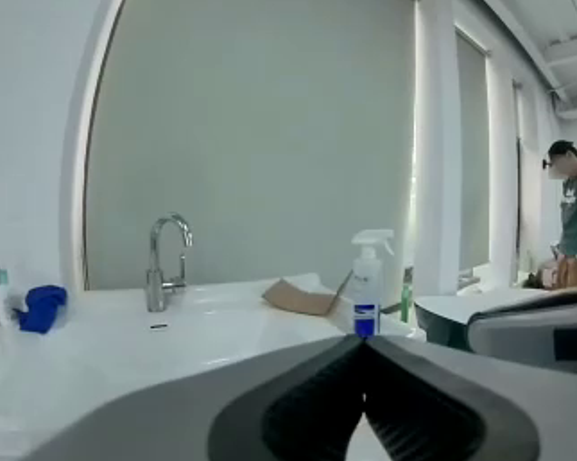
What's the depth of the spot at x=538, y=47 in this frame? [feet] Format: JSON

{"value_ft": 5.4}

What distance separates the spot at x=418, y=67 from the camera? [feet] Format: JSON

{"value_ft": 4.6}

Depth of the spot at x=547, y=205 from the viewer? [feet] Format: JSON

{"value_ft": 6.8}

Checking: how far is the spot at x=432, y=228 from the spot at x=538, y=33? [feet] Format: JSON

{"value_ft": 8.5}

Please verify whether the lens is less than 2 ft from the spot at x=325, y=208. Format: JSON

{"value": false}

